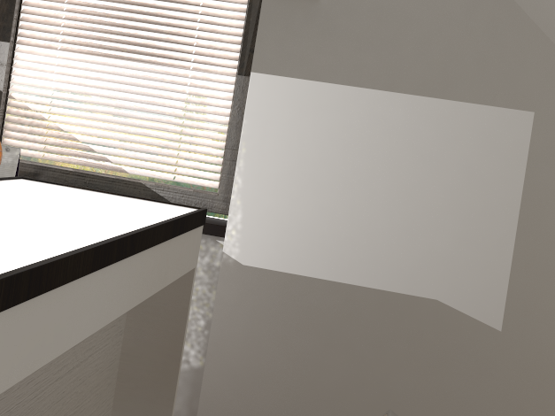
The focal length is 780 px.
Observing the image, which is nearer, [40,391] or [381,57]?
[40,391]

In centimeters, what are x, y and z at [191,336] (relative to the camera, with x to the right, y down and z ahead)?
(-36, 53, 329)

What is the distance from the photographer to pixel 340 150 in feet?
10.0

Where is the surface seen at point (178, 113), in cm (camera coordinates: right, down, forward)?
(-44, -41, 343)

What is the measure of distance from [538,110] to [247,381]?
1.54 m

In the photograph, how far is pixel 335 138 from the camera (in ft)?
10.00

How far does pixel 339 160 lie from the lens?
305 cm

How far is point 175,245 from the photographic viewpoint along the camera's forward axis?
226 centimetres

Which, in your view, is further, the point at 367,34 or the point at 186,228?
the point at 367,34

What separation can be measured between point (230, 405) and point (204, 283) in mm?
496

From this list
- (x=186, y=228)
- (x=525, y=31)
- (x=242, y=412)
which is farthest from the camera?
(x=242, y=412)

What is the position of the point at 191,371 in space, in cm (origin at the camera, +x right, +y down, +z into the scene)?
(-36, 68, 330)

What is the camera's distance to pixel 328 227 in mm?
3075

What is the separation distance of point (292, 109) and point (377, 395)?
3.81ft

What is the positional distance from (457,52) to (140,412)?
5.70ft

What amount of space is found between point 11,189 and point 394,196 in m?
1.44

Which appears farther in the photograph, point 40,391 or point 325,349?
point 325,349

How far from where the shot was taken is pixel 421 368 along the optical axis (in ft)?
10.1

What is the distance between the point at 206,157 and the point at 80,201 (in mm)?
1192

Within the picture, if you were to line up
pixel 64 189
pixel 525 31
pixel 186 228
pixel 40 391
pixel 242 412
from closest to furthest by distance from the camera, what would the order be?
pixel 40 391 → pixel 186 228 → pixel 64 189 → pixel 525 31 → pixel 242 412

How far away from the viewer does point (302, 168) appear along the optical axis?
3073 mm

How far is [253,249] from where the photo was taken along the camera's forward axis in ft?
10.2

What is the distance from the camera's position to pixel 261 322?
10.3ft
